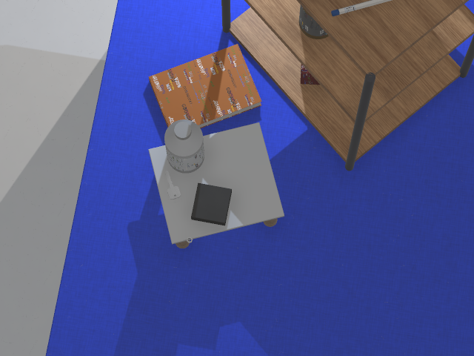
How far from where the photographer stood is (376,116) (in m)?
2.96

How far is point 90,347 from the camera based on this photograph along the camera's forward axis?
2860 millimetres

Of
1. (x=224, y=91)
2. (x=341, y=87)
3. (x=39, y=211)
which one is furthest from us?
(x=39, y=211)

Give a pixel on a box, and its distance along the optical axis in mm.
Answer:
(211, 204), 2826 mm

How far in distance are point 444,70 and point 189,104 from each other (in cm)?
49.6

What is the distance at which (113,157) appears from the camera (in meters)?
2.96

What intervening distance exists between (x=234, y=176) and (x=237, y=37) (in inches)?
12.12

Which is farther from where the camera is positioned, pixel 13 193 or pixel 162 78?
pixel 13 193

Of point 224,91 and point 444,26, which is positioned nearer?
point 444,26

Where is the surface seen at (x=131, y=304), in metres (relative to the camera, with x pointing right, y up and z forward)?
(-0.197, -0.235, 2.882)

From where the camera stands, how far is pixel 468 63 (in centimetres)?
292.1

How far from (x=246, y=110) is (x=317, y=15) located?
20.57 inches

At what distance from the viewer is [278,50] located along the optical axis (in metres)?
3.00

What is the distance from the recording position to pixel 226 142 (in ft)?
9.45

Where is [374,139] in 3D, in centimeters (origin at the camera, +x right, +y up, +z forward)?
(26.2, 7.4, 295.0)

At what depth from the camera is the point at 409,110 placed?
2.97m

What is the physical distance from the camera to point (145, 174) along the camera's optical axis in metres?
2.95

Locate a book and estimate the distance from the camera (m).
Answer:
(207,88), 2.969 m

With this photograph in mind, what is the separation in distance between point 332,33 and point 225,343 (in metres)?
0.68
